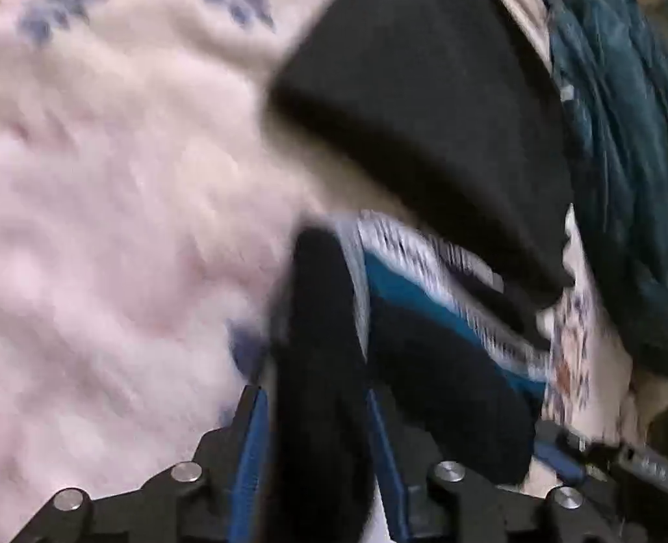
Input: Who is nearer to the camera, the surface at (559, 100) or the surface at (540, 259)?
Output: It's the surface at (540, 259).
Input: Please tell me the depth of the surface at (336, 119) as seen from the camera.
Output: That's 18.0 centimetres.
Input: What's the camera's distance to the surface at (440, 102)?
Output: 21.2 centimetres or so.
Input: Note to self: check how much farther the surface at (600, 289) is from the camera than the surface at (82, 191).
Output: That's about 38.1 centimetres.
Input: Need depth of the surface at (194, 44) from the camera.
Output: 14.6 centimetres or so.
